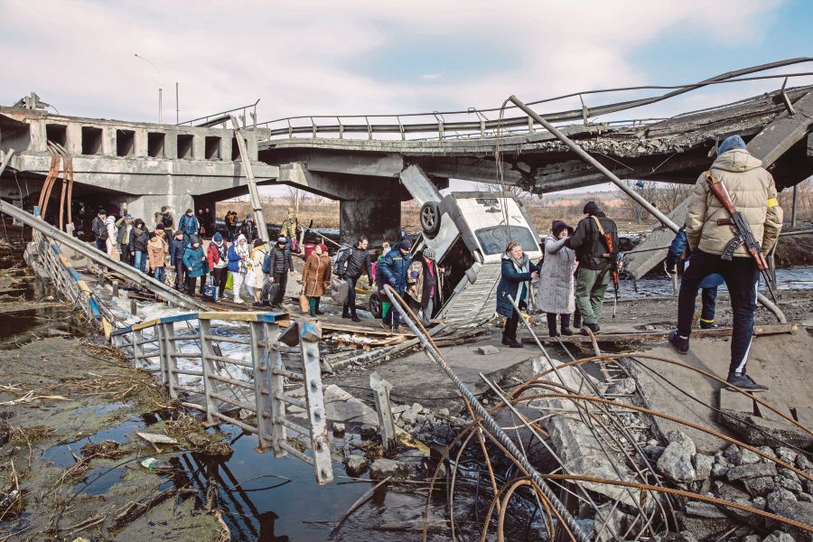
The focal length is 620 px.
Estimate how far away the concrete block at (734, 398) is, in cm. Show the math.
Endpoints: (719, 398), (753, 402)
True size ≈ 27.1 cm
Size in the image = √((753 - 719)² + (402 - 398)²) = 34 px
Depth = focal length × true size / size in the image = 620 × 27.1 / 34 = 494.2 cm
